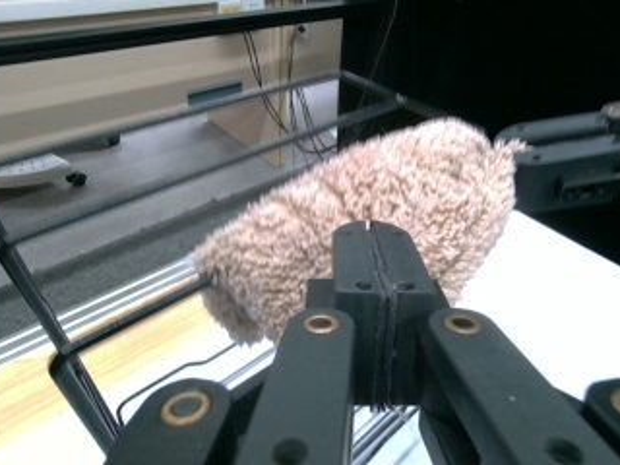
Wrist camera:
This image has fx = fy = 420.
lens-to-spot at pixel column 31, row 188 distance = 1.602 m
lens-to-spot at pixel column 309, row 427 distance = 0.049 m
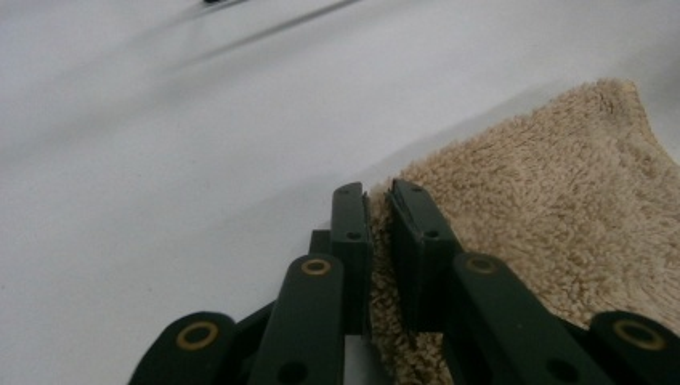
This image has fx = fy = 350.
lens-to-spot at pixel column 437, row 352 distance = 0.081 m
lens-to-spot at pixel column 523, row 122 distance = 0.113 m
